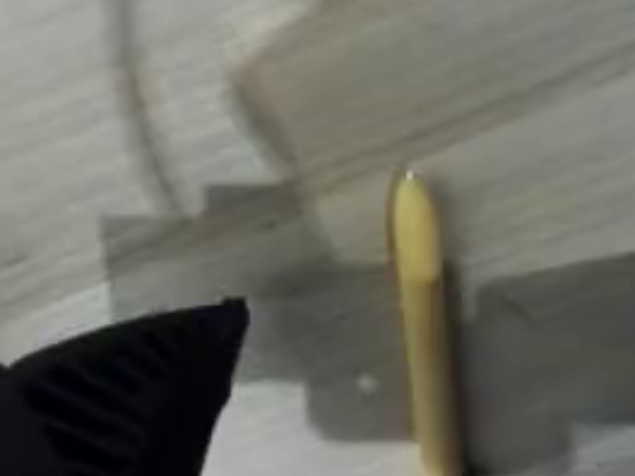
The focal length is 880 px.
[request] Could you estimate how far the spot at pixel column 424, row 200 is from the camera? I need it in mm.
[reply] about 197 mm
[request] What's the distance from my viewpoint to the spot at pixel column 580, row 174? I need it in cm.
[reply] about 20 cm
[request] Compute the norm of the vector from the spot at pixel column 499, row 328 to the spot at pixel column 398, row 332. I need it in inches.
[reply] about 1 in
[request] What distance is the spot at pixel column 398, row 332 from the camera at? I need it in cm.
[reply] about 22 cm
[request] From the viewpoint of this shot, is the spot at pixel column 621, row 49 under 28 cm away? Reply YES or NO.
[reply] YES
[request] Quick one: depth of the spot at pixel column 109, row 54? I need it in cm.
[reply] about 20 cm
